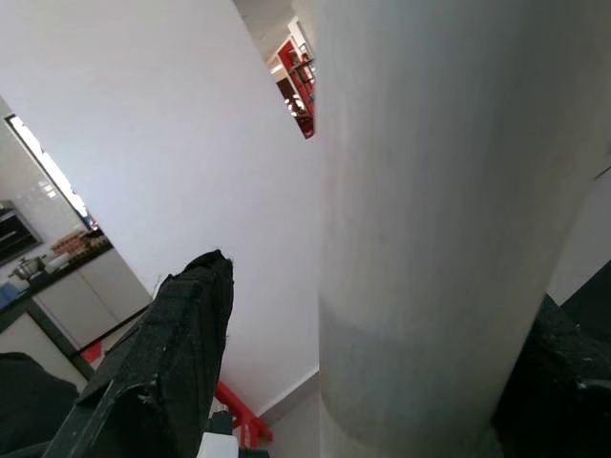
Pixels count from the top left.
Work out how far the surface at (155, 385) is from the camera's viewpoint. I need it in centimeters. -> 6.0 centimeters
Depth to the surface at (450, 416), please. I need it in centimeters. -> 6.5 centimeters
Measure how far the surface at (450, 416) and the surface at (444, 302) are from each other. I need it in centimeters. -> 2.4 centimeters
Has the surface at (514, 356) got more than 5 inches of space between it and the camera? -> nope
